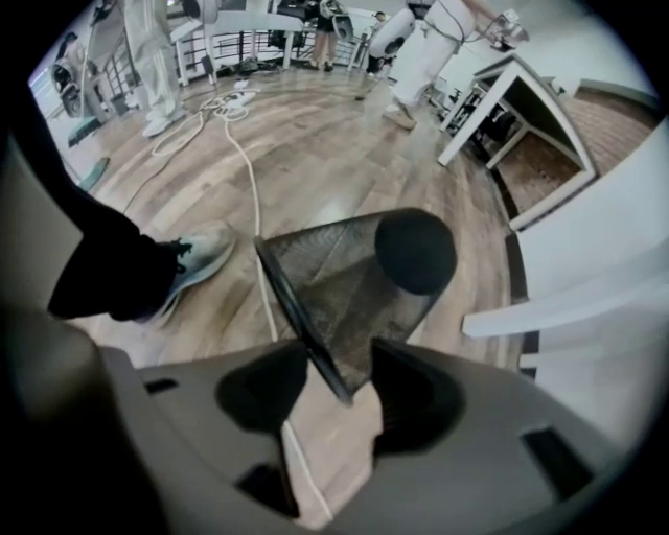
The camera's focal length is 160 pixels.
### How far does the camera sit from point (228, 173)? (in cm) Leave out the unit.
38.6

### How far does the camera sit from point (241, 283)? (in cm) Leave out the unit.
29.6

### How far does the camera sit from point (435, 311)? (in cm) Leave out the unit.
37.3

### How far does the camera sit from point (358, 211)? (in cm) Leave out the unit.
43.6

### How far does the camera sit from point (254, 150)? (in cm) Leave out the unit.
44.7

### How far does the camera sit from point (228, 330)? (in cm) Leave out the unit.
25.6

